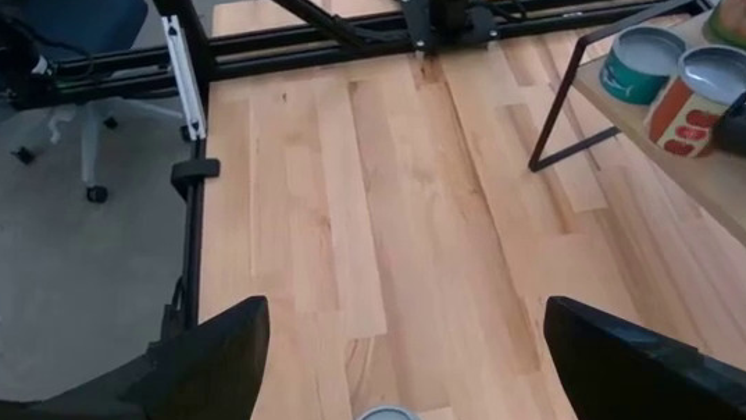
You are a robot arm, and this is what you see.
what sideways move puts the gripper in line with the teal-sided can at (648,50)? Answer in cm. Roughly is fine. 23 cm to the right to line up with the teal-sided can at (648,50).
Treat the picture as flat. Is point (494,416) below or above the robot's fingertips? In the picture, point (494,416) is below the robot's fingertips.
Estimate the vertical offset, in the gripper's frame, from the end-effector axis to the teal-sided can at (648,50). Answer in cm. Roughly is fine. The up/down offset of the teal-sided can at (648,50) from the tool axis, in the gripper's own frame, is 7 cm up.
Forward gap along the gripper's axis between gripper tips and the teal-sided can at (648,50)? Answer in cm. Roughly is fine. Roughly 32 cm.
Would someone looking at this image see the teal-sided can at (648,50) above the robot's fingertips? Yes.
